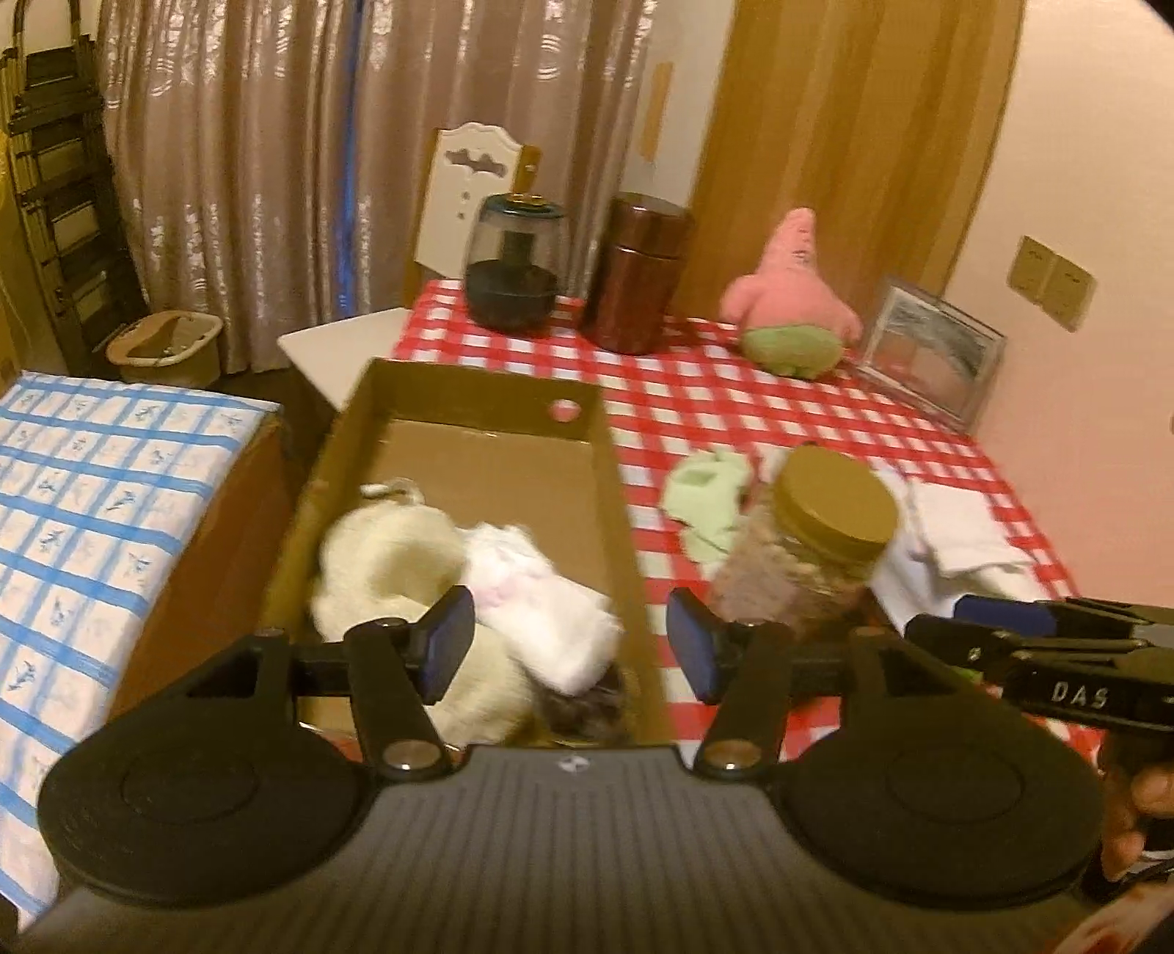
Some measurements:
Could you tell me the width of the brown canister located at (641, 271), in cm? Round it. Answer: Something like 11 cm.
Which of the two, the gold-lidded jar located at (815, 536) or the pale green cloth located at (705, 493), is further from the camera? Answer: The pale green cloth sits farther back.
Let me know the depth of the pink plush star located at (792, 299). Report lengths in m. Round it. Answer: I'd estimate 0.68 m.
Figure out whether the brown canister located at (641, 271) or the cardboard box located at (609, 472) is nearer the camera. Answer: It's the cardboard box.
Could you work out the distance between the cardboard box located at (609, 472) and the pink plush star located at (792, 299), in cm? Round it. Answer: Roughly 42 cm.
